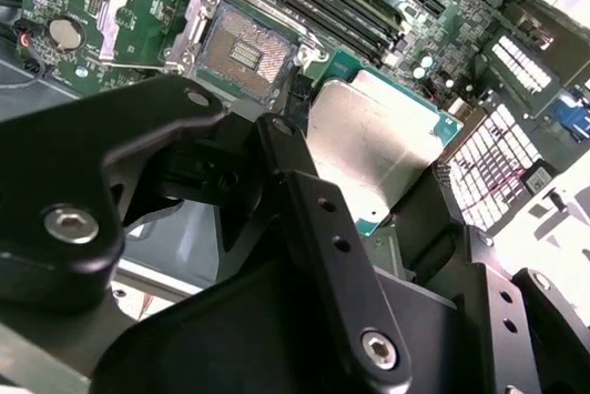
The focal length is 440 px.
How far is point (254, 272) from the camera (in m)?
0.081
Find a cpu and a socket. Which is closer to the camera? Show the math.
Cpu: pixel (379, 140), depth ≈ 15.0 cm
Socket: pixel (250, 48), depth ≈ 30.9 cm
Depths: 15.0 < 30.9
Answer: cpu
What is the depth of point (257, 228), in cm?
10.2
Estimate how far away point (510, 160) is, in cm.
37.2
